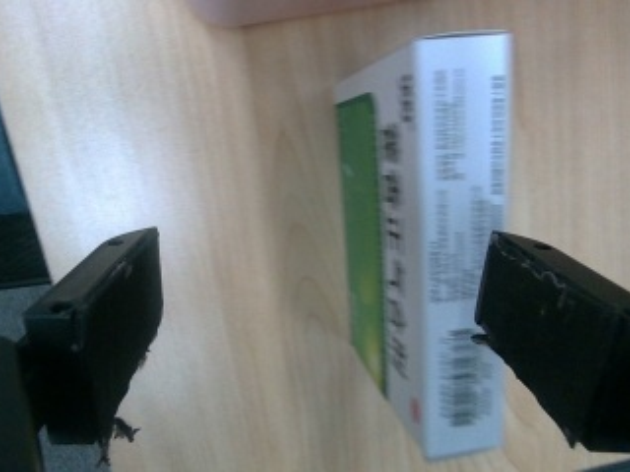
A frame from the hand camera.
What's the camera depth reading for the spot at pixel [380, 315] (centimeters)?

approx. 18.6 cm

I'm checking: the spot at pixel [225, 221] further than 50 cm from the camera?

no

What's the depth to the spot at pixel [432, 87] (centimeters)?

approx. 12.7 cm

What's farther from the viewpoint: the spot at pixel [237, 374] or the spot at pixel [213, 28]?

the spot at pixel [237, 374]

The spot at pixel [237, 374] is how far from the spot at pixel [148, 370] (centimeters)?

approx. 4.8 cm

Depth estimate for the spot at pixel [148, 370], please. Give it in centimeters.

approx. 22.3 cm

